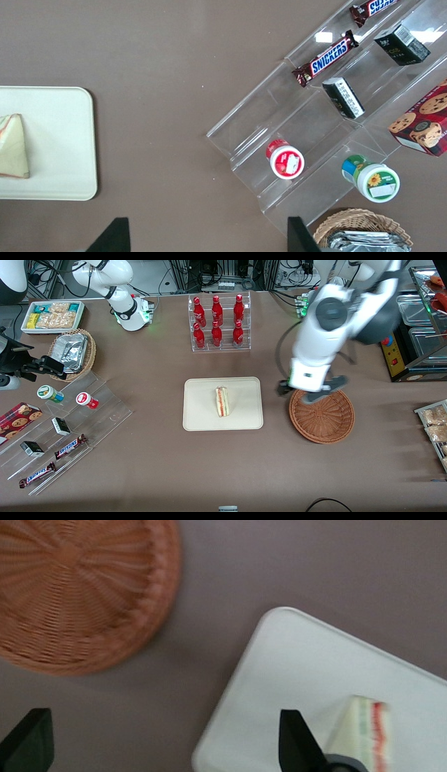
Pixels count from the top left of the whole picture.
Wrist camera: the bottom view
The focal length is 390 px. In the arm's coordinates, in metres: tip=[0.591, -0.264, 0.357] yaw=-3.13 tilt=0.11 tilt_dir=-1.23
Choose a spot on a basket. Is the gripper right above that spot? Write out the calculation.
Basket: at (62, 549)
Going straight down, the gripper lands at: (196, 613)
Gap right in the image: about -0.174 m
Gap up in the image: about 0.085 m
Image right, in the arm's axes = (cos(yaw), sin(yaw)) = (cos(-3.13), sin(-3.13)) = (-1.000, -0.012)
Image up, in the arm's axes = (-sin(yaw), cos(yaw)) = (0.012, -1.000)
Move = gap right * image right + gap up * image up = -0.174 * (-1.000, -0.012) + 0.085 * (0.012, -1.000) = (0.175, -0.083) m
Goal = tip + move = (0.591, -0.264) + (0.175, -0.083) = (0.766, -0.347) m
Length of the move = sqrt(0.175^2 + (-0.083)^2) = 0.194 m
Lined up (within 0.02 m)? 0.194 >= 0.02, so no
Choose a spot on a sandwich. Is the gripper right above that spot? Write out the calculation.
Sandwich: at (364, 729)
Going straight down, the gripper lands at: (196, 613)
Gap right in the image: about 0.224 m
Gap up in the image: about -0.160 m
Image right, in the arm's axes = (cos(yaw), sin(yaw)) = (cos(-3.13), sin(-3.13)) = (-1.000, -0.012)
Image up, in the arm's axes = (-sin(yaw), cos(yaw)) = (0.012, -1.000)
Move = gap right * image right + gap up * image up = 0.224 * (-1.000, -0.012) + (-0.160) * (0.012, -1.000) = (-0.226, 0.157) m
Goal = tip + move = (0.591, -0.264) + (-0.226, 0.157) = (0.365, -0.107) m
Length of the move = sqrt((-0.226)^2 + 0.157^2) = 0.275 m
Lined up (within 0.02 m)? 0.275 >= 0.02, so no
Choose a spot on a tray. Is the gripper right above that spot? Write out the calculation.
Tray: at (294, 684)
Going straight down, the gripper lands at: (196, 613)
Gap right in the image: about 0.129 m
Gap up in the image: about -0.098 m
Image right, in the arm's axes = (cos(yaw), sin(yaw)) = (cos(-3.13), sin(-3.13)) = (-1.000, -0.012)
Image up, in the arm's axes = (-sin(yaw), cos(yaw)) = (0.012, -1.000)
Move = gap right * image right + gap up * image up = 0.129 * (-1.000, -0.012) + (-0.098) * (0.012, -1.000) = (-0.130, 0.096) m
Goal = tip + move = (0.591, -0.264) + (-0.130, 0.096) = (0.461, -0.168) m
Length of the move = sqrt((-0.130)^2 + 0.096^2) = 0.162 m
Lined up (within 0.02 m)? 0.162 >= 0.02, so no
